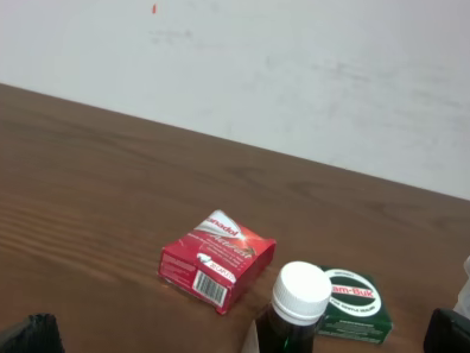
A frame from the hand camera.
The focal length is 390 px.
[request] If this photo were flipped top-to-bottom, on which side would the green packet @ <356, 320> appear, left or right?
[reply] right
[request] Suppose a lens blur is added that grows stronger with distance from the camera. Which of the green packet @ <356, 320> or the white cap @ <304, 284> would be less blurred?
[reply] the white cap
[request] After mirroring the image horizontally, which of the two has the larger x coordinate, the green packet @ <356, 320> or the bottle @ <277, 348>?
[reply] the bottle
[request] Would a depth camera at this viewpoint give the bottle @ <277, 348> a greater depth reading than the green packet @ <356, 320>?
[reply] no
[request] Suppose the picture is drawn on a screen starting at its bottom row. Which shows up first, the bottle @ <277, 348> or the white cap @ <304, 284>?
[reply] the bottle
